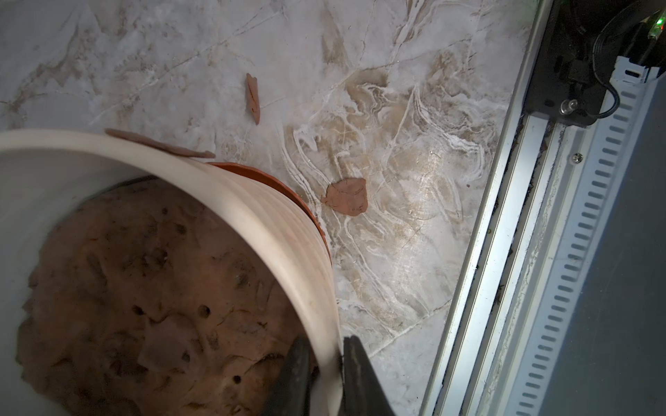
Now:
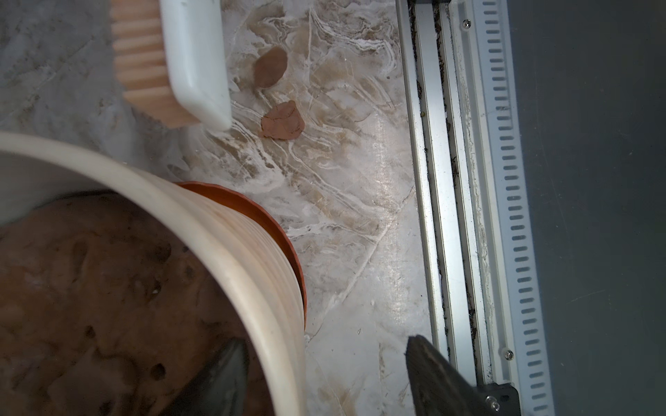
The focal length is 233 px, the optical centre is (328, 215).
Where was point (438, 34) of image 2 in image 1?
[541, 154]
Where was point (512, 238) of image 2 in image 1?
[526, 384]
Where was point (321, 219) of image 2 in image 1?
[352, 298]
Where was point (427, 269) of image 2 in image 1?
[432, 378]
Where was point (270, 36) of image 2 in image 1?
[364, 104]
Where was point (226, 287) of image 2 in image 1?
moved
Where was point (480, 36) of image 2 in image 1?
[586, 175]
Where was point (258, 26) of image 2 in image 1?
[355, 90]
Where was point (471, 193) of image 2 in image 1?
[504, 328]
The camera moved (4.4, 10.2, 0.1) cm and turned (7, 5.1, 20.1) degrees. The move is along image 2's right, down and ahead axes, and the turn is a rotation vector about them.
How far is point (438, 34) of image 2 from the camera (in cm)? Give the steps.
Same point in image 1: (541, 154)
Lens distortion: small, but non-square pixels can throw off triangulation
Estimated depth ~ 28.0 cm
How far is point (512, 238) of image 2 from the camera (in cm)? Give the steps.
Same point in image 1: (526, 384)
Lens distortion: small, but non-square pixels can throw off triangulation
Estimated depth ~ 26.6 cm
